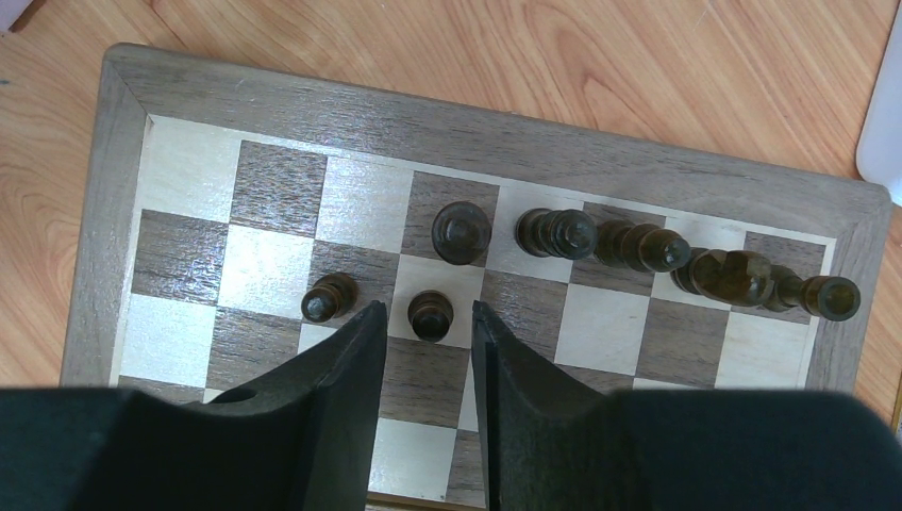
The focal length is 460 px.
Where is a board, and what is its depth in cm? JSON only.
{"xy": [243, 204], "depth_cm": 16.0}
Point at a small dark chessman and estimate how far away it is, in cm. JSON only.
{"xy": [430, 311], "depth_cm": 14.9}
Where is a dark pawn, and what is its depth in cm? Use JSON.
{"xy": [330, 298], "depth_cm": 13.8}
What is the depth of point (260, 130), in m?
0.159
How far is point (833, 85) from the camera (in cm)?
18.8
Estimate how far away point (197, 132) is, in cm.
15.8
